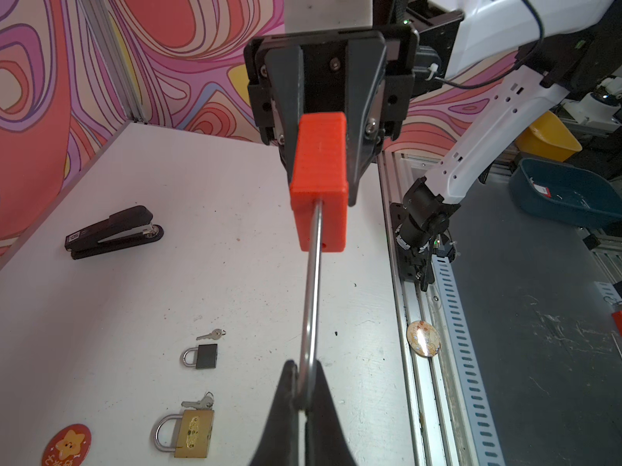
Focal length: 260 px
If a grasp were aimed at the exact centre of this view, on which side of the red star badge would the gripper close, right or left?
Right.

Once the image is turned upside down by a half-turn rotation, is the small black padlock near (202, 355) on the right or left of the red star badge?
Left.

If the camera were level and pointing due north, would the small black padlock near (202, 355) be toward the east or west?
West.

